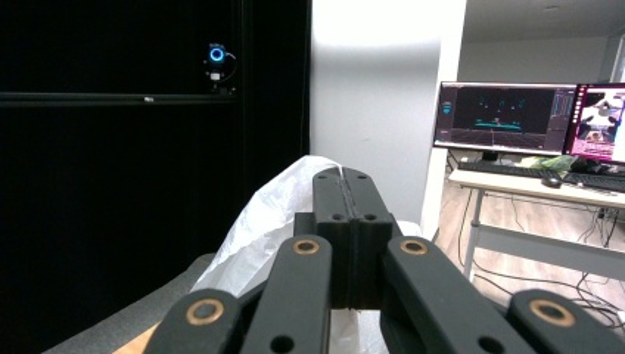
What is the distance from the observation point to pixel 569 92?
4.960ft

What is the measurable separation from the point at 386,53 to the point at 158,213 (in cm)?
141.5

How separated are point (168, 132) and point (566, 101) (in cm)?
186.9

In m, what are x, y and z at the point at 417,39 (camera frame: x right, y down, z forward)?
(0.551, -0.713, 1.658)

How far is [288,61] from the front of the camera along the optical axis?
1539 mm

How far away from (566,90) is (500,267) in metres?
1.17

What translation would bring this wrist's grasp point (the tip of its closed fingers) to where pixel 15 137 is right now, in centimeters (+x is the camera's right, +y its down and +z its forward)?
(-91.1, -12.4, 85.7)

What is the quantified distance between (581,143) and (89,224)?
7.143 feet

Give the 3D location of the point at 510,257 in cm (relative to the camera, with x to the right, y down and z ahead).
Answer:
(139.3, 56.7, 222.9)

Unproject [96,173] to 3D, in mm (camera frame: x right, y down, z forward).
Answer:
(-807, -12, 1195)

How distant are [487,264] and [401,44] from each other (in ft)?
4.99

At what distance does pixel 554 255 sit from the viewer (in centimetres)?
164.3

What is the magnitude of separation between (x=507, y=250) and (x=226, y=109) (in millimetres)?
1681

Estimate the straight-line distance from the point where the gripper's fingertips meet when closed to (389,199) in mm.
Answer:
1847

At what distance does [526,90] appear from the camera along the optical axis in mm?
1572

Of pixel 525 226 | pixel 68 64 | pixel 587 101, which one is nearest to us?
pixel 68 64

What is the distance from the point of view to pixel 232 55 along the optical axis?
1.50 meters

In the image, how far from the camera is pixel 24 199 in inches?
40.18

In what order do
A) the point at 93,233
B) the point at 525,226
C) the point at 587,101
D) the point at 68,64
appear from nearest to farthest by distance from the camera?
the point at 68,64, the point at 93,233, the point at 587,101, the point at 525,226

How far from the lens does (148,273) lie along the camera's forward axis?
4.828 feet

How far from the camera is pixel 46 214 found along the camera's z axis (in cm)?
108.2

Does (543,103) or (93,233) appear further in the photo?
(543,103)

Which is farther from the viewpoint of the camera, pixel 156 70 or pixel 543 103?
pixel 543 103

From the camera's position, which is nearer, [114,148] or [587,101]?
[114,148]

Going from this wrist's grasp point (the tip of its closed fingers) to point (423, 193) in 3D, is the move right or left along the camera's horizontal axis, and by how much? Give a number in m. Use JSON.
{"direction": "right", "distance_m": 0.623}

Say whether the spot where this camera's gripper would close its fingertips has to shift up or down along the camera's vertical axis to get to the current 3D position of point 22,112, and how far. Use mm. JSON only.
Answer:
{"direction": "up", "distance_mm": 201}

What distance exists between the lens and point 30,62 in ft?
3.14
